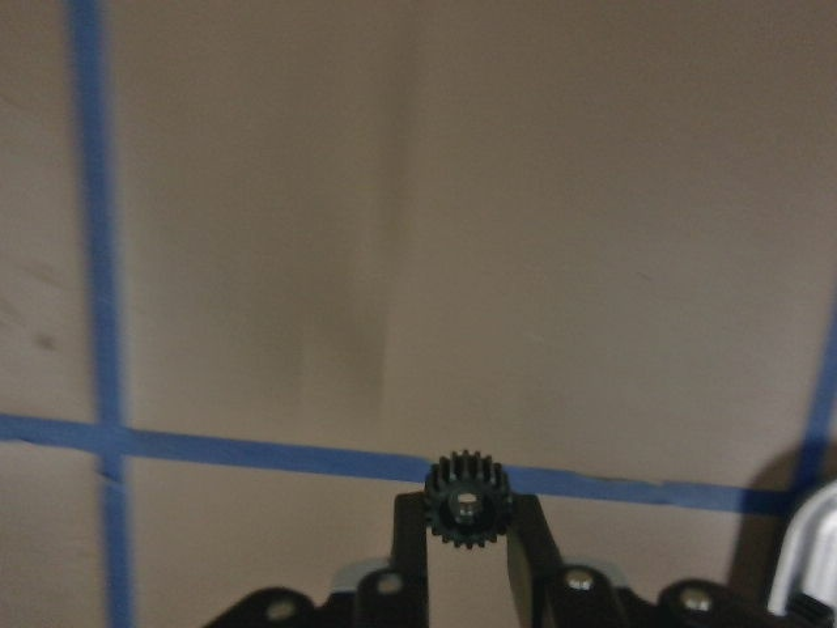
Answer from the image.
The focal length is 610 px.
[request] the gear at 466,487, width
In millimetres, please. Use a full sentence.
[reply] The true width of the gear at 466,487 is 20 millimetres.
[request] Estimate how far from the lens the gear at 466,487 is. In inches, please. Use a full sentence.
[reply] The gear at 466,487 appears at a camera distance of 5.7 inches.
